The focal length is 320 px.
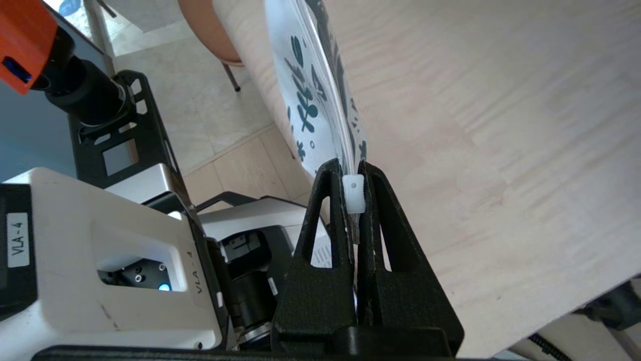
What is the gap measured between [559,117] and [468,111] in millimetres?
66

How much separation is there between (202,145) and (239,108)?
8.43 inches

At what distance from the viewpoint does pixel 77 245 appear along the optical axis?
0.26 meters

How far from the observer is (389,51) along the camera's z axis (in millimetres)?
306

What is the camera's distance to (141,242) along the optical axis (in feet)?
1.20

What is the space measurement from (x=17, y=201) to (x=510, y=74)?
1.303 feet

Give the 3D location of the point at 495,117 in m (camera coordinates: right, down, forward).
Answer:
(0.139, -0.052, 0.261)

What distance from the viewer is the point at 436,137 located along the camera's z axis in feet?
0.87

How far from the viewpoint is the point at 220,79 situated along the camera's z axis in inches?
55.11

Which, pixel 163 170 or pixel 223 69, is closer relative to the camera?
pixel 163 170

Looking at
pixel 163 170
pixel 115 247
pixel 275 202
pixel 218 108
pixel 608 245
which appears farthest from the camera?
pixel 218 108

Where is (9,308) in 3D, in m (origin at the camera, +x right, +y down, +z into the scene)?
(-0.196, 0.079, 0.198)

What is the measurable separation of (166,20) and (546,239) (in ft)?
6.28

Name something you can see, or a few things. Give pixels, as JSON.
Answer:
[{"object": "slider", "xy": [354, 193]}]

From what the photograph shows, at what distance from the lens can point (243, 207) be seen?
87.4 centimetres

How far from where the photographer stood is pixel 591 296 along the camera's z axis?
0.20 meters

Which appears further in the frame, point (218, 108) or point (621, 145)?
point (218, 108)

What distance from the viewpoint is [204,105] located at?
1371 mm
